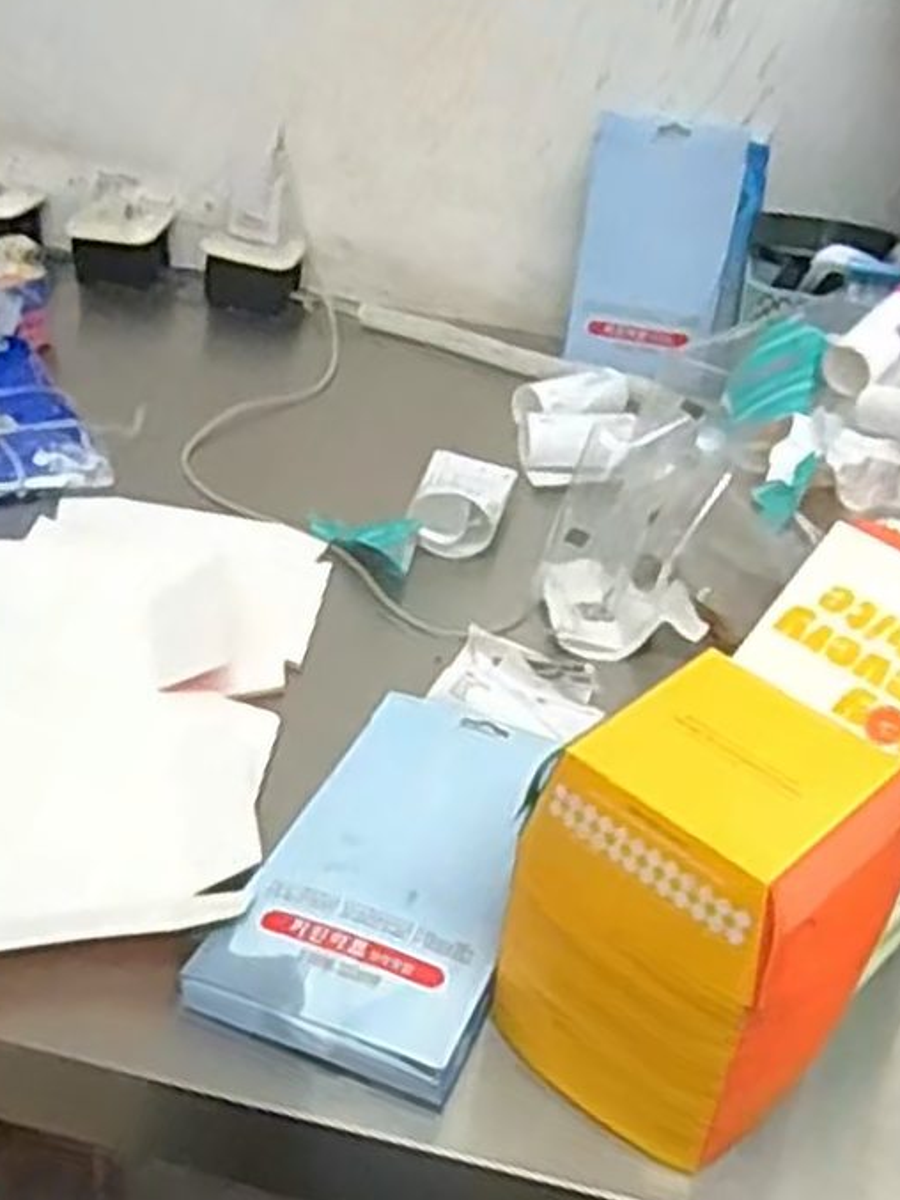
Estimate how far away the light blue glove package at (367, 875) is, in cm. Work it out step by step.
Edge pixels: (452, 704), (311, 1060)
Physical size: about 17.1 cm
Size in the image = sqrt((452 - 311)^2 + (1060 - 704)^2) = 383 px
Focal length: about 1340 px
Distance from the camera = focal length * physical size / size in the image = 1340 * 17.1 / 383 = 59.8 cm
